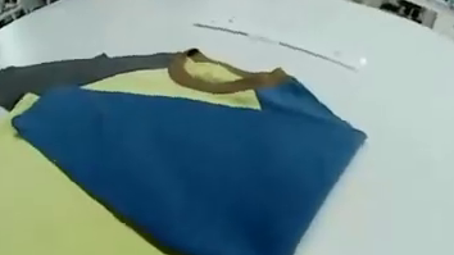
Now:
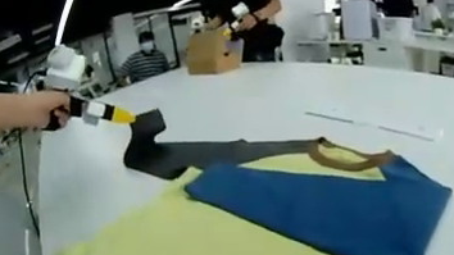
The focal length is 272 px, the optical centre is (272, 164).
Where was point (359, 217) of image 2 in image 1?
[197, 166]
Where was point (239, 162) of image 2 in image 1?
[84, 83]
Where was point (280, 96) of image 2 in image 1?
[177, 9]
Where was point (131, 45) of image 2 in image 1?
out of view
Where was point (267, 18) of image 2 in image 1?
out of view
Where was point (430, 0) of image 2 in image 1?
out of view
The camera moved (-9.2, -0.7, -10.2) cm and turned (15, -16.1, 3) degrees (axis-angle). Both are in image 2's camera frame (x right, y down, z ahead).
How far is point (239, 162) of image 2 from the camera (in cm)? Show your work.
In image 1: (84, 83)
Lens distortion: too large to triangulate
Depth by eye ≈ 42.9 cm
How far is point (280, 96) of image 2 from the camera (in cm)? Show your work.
In image 1: (177, 9)
Lens distortion: too large to triangulate
Depth by eye ≈ 75.0 cm
